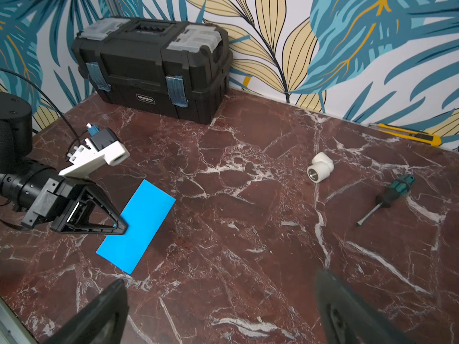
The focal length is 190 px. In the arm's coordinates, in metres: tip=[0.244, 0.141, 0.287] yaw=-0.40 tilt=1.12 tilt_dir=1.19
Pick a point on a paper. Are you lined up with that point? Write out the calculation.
Paper: at (136, 226)
Going straight down, the gripper lands at: (229, 314)
Gap right in the image ≈ -0.139 m
Gap up in the image ≈ 0.098 m
Image right, in the arm's axes = (cos(yaw), sin(yaw)) = (cos(-0.40), sin(-0.40)) = (0.921, -0.389)
Image up, in the arm's axes = (-sin(yaw), cos(yaw)) = (0.389, 0.921)
Move = gap right * image right + gap up * image up = -0.139 * (0.921, -0.389) + 0.098 * (0.389, 0.921) = (-0.090, 0.144) m
Target = tip + move = (0.244, 0.141) + (-0.090, 0.144) = (0.154, 0.285) m
Length of the move = sqrt((-0.090)^2 + 0.144^2) = 0.170 m
Lined up (within 0.02 m)? 0.170 >= 0.02, so no
